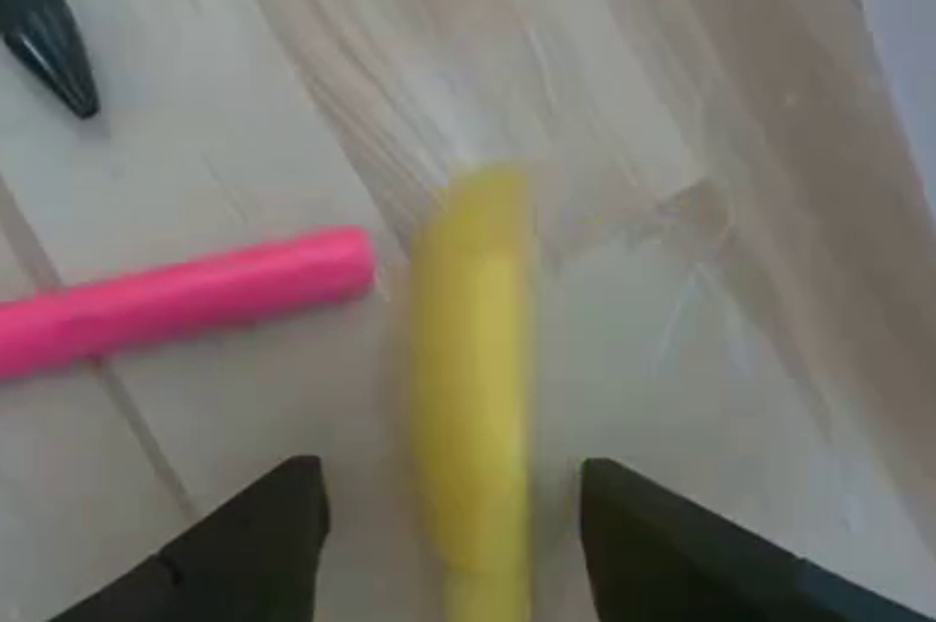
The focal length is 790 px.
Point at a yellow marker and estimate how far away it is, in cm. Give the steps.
Pixel: (476, 242)
Edges: (421, 474), (528, 475)
Apparent size = √((528 - 421)² + (475 - 474)²) = 107 px
Real size ≈ 1.3 cm
Distance = focal length × real size / apparent size = 790 × 1.3 / 107 = 9.6 cm
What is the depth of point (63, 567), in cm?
10.0
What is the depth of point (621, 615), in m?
0.091
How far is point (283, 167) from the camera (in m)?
0.101
